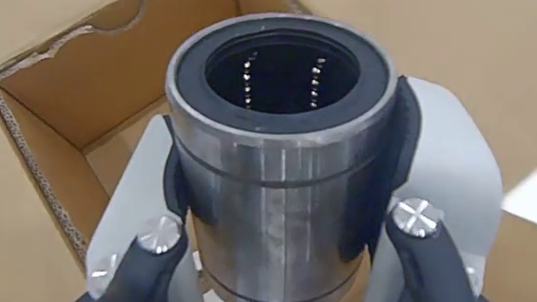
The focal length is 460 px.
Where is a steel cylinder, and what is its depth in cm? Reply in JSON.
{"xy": [272, 164], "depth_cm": 8.9}
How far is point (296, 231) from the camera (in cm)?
10.0
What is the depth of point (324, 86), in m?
0.12
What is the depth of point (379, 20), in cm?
33.3
